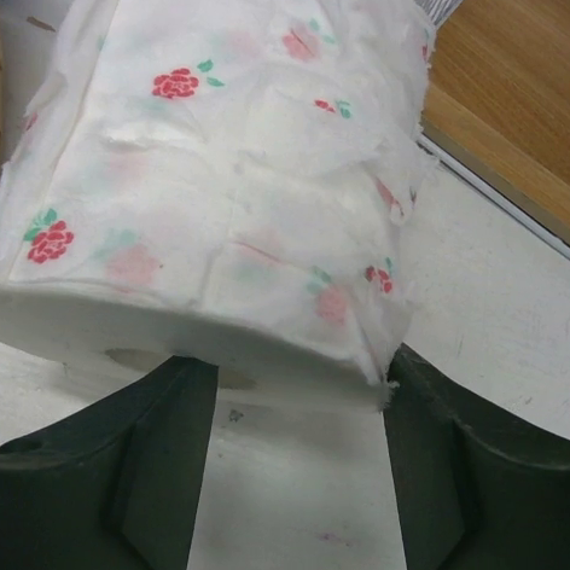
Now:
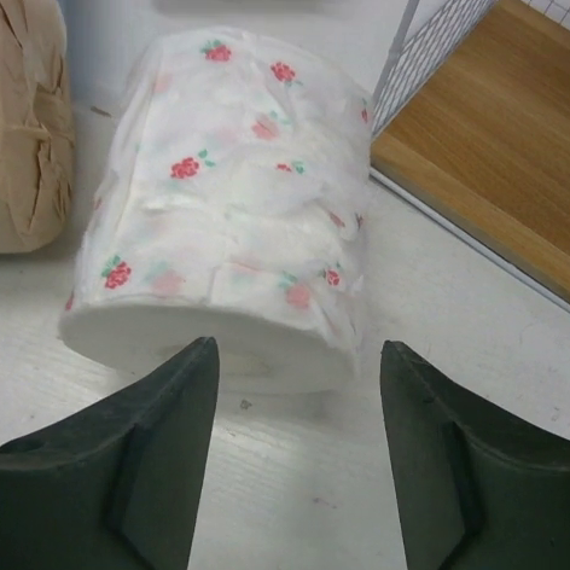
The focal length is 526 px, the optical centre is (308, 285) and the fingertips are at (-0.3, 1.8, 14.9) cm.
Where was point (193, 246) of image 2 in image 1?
[180, 210]
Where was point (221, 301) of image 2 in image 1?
[219, 306]
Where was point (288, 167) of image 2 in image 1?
[329, 106]
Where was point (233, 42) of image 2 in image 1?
out of view
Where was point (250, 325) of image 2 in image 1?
[259, 345]
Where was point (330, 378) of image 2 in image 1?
[354, 407]
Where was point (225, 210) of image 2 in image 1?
[235, 159]
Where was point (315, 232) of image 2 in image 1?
[360, 210]
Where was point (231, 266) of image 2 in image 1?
[238, 250]
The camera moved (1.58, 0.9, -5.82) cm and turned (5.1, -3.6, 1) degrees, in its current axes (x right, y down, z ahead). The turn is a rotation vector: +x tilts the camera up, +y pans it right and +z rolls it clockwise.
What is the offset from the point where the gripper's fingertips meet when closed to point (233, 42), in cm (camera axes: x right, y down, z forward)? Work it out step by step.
Match in image 1: out of view, so can't triangulate
Depth ≈ 19.2 cm
Right of the camera = (x − centre x) × depth ÷ focal length = (233 − 308) × 19.2 ÷ 526 = -2.7 cm
Down from the camera = (y − centre y) × depth ÷ focal length = (42 − 285) × 19.2 ÷ 526 = -8.9 cm
From the fingertips = (right, down, depth) − fingertips = (-2.7, -8.9, 19.2) − (-0.3, 1.8, 14.9) = (-2.4, -10.7, 4.3) cm
Between the fingers? no
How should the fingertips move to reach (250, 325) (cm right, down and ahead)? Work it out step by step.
Match in image 1: (259, 345)
Lens distortion: small
Corrected for the turn = (259, 345) rotated by (-5.1, 3.6, -1) degrees = (293, 393)
Parallax in y = 393 − 325 = 68 px
Pixels from centre = 393 − 285 = 108 px
Depth = (focal length × move down − pixels from centre × move ahead) ÷ parallax = (526 × 0.9 − 108 × (-5.82)) ÷ 68 = (473.4 − (-628.56)) ÷ 68 = 1101.96 ÷ 68 = 16.2 cm
Right of the camera = (x − centre x) × depth ÷ focal length = (250 − 308) × 16.2 ÷ 526 = -1.8 cm
Down from the camera = (y − centre y) × depth ÷ focal length = (325 − 285) × 16.2 ÷ 526 = 1.2 cm
From the fingertips = (right, down, depth) − fingertips = (-1.8, 1.2, 16.2) − (-0.3, 1.8, 14.9) = (-1.5, -0.6, 1.3) cm
Between the fingers? maybe
